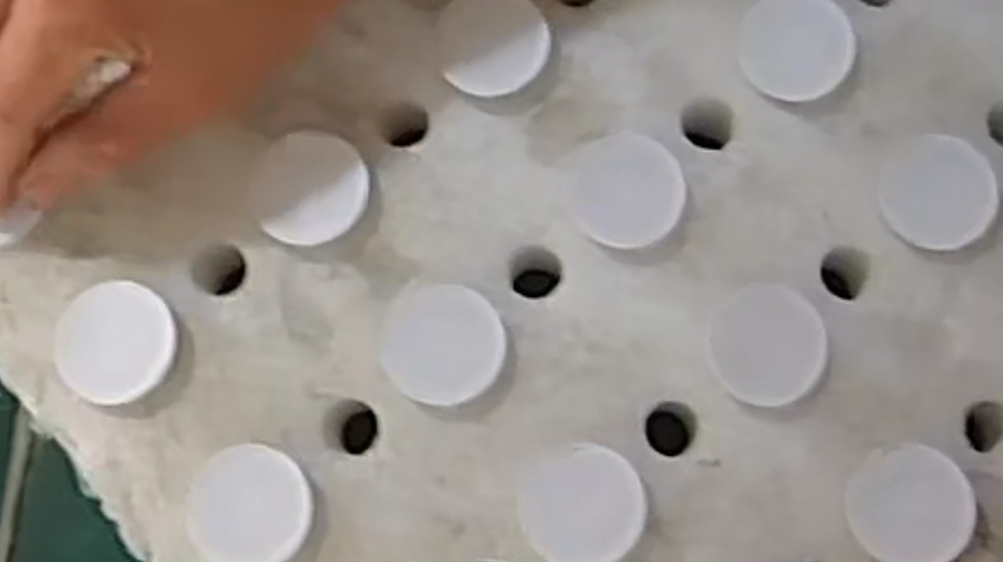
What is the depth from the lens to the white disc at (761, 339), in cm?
36.8
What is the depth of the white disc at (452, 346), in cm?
36.5
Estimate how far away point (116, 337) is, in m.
0.357
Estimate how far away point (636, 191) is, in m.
0.374
